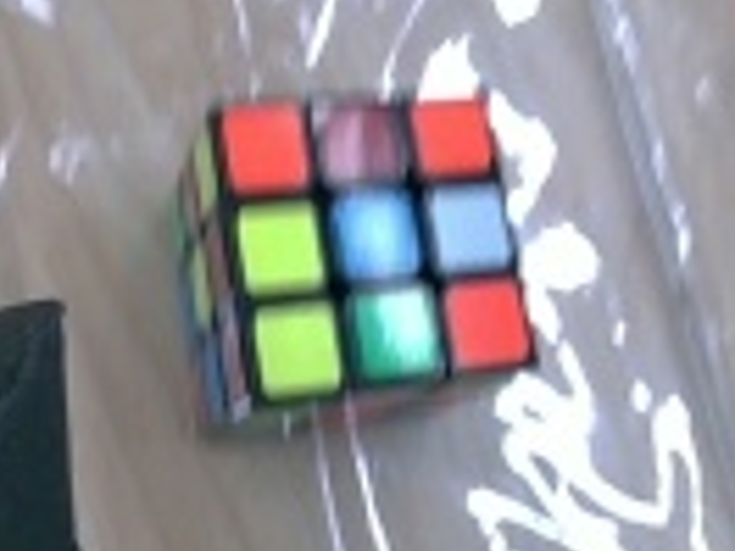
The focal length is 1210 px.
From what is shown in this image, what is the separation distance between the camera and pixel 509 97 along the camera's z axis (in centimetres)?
30.1

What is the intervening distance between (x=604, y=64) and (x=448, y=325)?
11.7 cm

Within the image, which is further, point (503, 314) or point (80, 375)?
point (80, 375)

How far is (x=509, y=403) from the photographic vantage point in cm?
28.3

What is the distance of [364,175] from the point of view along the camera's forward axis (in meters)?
0.225

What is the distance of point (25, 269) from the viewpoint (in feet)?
0.864

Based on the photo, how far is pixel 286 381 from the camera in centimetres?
21.3

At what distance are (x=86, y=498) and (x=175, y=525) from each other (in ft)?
0.065

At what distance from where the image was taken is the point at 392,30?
299 millimetres

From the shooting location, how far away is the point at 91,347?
10.35 inches

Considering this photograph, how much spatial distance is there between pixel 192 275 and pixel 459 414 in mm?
71

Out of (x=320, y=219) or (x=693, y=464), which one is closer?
(x=320, y=219)

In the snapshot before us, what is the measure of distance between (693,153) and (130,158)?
5.52 inches

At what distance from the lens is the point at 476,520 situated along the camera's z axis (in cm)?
27.4

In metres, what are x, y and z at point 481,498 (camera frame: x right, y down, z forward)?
(0.025, 0.051, 0.276)

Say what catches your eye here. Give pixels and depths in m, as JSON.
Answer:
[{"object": "puzzle cube", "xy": [353, 264], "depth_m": 0.221}]

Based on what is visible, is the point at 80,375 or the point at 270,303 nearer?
the point at 270,303

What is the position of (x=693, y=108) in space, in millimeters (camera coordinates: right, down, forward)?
(82, -42, 313)
